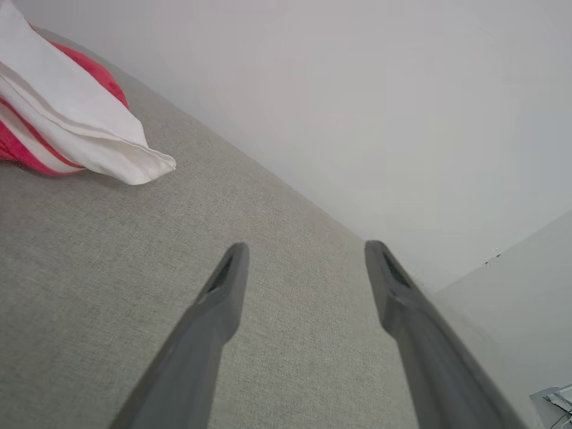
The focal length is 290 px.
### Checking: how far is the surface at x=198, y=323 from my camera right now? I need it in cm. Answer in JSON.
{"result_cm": 6.9}

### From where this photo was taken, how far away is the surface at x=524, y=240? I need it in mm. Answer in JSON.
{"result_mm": 697}

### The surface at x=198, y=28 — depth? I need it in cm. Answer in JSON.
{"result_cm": 48.2}

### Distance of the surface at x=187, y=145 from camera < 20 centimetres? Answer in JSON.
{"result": false}

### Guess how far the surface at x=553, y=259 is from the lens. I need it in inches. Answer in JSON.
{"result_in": 26.7}

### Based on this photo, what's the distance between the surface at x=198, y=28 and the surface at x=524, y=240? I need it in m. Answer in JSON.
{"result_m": 0.875}

